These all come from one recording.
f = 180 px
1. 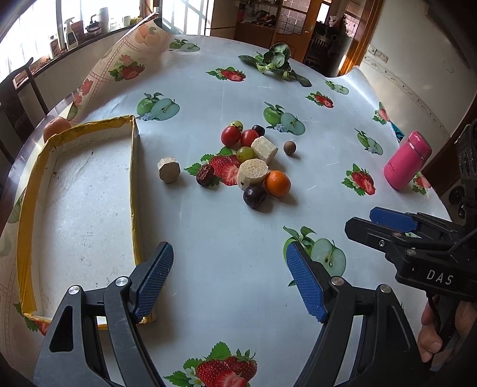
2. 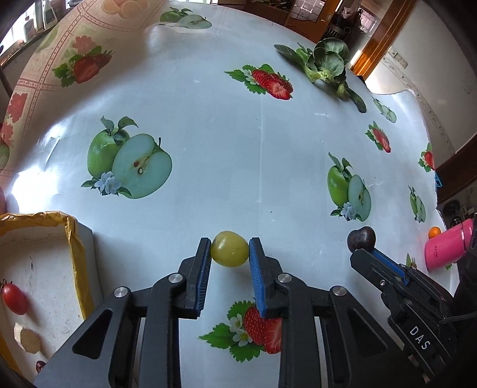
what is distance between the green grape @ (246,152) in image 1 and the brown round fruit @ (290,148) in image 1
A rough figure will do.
Around 8 cm.
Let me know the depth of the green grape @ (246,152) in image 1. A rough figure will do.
Around 26 cm.
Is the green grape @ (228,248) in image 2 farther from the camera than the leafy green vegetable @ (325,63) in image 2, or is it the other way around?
The leafy green vegetable.
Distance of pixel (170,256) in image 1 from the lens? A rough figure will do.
Around 11 cm.
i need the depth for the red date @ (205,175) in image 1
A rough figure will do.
Around 23 cm.
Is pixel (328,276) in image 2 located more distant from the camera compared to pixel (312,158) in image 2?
No.
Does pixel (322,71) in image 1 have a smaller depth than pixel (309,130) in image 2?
No.
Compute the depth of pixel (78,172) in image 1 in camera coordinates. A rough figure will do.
Around 22 cm.
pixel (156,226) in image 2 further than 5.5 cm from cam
Yes.
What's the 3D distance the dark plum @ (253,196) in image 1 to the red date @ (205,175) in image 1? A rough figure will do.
Around 7 cm.
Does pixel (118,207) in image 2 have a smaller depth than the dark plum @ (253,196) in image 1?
Yes.
